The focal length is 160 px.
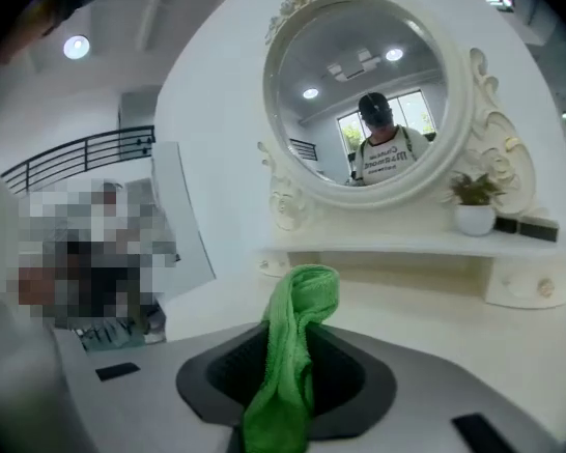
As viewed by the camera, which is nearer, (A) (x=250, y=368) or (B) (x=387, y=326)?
(A) (x=250, y=368)

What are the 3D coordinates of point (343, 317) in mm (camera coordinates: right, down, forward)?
(84, 126, 186)

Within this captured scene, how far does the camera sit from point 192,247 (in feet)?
4.638

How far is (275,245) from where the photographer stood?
0.364m

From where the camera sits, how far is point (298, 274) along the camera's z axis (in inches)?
4.35

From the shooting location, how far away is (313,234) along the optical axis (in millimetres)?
417

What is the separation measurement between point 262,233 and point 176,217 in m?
1.254

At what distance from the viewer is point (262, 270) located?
17.10 inches

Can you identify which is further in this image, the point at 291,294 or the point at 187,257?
the point at 187,257

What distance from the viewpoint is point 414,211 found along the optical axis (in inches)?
9.13

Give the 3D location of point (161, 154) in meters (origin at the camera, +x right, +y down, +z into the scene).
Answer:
(-1.266, -0.771, 1.367)

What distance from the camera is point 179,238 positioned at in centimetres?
135.9

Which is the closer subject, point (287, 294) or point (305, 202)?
point (287, 294)

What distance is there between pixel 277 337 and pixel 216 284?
1.353ft

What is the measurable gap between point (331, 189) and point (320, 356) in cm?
32.9

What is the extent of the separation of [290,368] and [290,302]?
0.042 m

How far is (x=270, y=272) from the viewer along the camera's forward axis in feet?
1.379

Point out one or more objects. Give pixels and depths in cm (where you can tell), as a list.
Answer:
- small potted plant (474, 208)
- oval mirror (372, 101)
- cloth (291, 360): 7.4 cm
- tabletop (455, 333)
